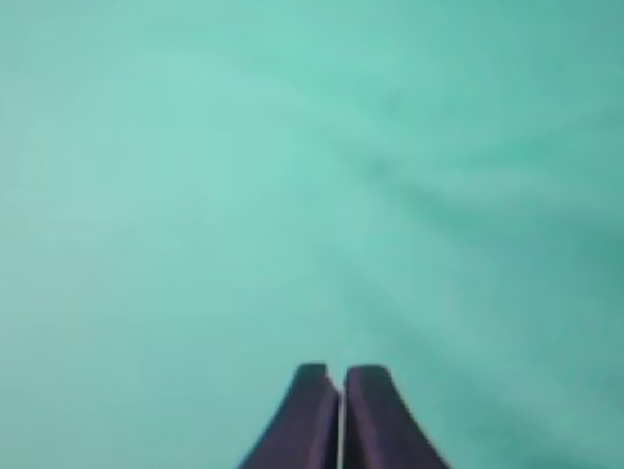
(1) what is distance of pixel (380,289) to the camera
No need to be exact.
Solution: about 0.33 m
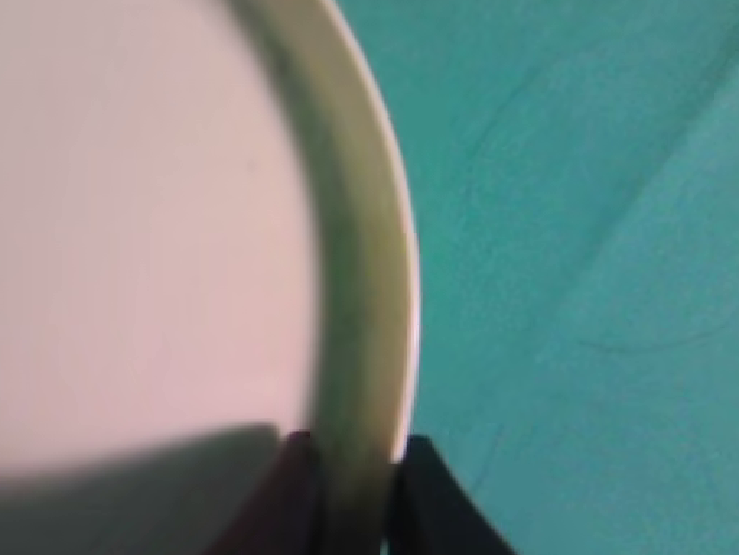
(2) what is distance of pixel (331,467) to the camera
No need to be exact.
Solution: about 0.12 m
